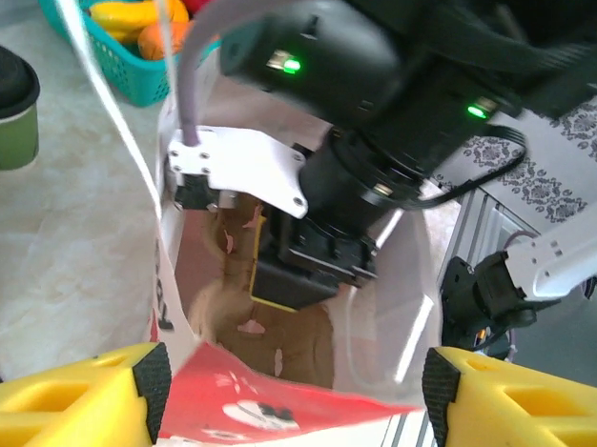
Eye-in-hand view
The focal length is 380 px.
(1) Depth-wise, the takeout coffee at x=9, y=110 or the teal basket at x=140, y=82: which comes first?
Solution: The takeout coffee is closest.
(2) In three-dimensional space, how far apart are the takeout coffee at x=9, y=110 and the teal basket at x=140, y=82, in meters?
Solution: Estimated: 0.170 m.
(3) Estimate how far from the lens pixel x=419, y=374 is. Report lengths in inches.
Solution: I'd estimate 7.3 in.
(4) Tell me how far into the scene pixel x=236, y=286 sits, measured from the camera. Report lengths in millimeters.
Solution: 281 mm from the camera.
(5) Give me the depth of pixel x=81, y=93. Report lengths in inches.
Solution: About 19.5 in from the camera.
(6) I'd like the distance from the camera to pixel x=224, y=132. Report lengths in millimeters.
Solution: Around 204 mm.
